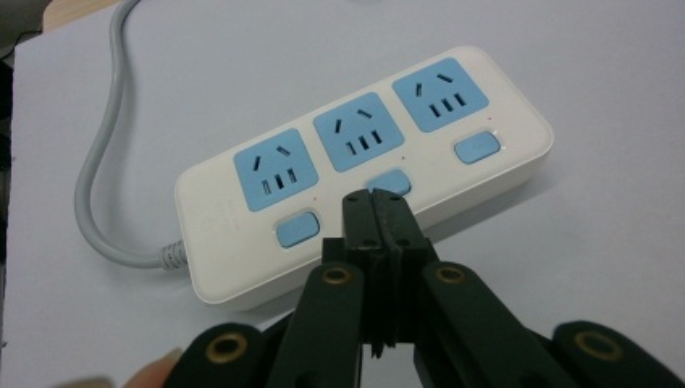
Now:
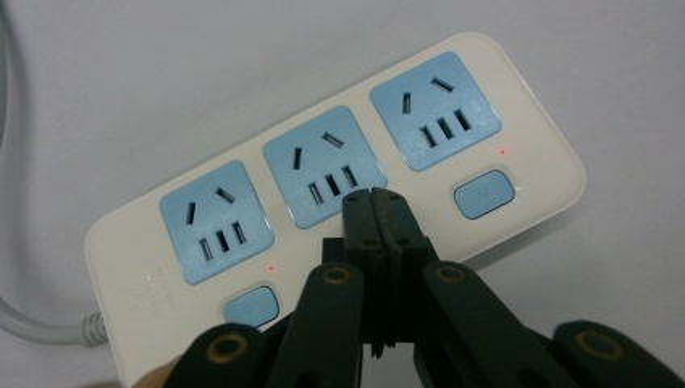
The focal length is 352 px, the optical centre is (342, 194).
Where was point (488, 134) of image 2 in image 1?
[479, 108]
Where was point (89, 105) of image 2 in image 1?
[177, 109]
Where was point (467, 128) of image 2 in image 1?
[463, 104]
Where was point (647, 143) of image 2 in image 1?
[611, 129]
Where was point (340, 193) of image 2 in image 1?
[368, 148]
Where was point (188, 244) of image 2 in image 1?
[252, 184]
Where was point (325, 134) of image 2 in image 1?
[359, 111]
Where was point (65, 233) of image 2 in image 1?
[148, 197]
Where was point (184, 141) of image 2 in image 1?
[248, 132]
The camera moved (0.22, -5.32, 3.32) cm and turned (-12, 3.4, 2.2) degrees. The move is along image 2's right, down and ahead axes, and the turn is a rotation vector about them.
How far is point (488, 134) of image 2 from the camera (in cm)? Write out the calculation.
Same point in image 1: (479, 108)
Lens distortion: small
Corrected for the turn = (479, 108) rotated by (12, -3.4, -2.2) degrees = (460, 22)
Parallax in y = 22 - 134 = -112 px
Pixels from centre = 22 - 194 = -172 px
Depth = (focal length * move down - pixels from centre * move ahead) / parallax = (352 * (-5.32) - (-172) * 3.32) / (-112) = (-1872.64 - (-571.04)) / (-112) = -1301.6 / (-112) = 11.6 cm
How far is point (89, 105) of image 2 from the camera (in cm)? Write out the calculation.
Same point in image 1: (177, 109)
Lens distortion: small
Corrected for the turn = (177, 109) rotated by (12, -3.4, -2.2) degrees = (132, 29)
Parallax in y = 29 - 105 = -76 px
Pixels from centre = 29 - 194 = -165 px
Depth = (focal length * move down - pixels from centre * move ahead) / parallax = (352 * (-5.32) - (-165) * 3.32) / (-76) = (-1872.64 - (-547.8)) / (-76) = -1324.84 / (-76) = 17.4 cm
